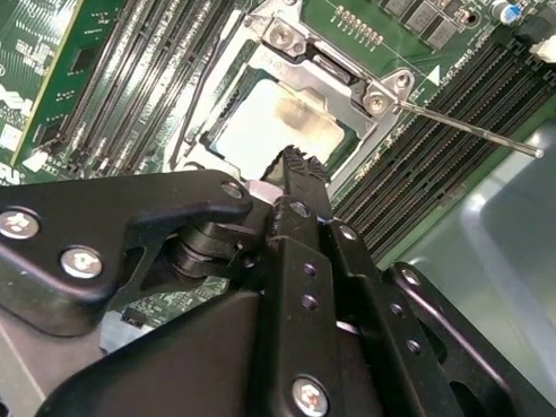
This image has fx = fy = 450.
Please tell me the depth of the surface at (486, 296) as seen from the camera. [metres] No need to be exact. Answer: 0.18 metres, roughly.
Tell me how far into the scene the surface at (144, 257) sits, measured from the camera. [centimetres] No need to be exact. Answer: Looks like 9 centimetres.
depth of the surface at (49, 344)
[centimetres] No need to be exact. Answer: About 7 centimetres from the camera.
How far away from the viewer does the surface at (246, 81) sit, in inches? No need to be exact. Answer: Somewhere near 7 inches.
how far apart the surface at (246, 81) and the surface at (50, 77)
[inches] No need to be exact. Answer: It's about 3 inches.
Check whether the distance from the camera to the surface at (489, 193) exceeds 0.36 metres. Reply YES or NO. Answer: NO
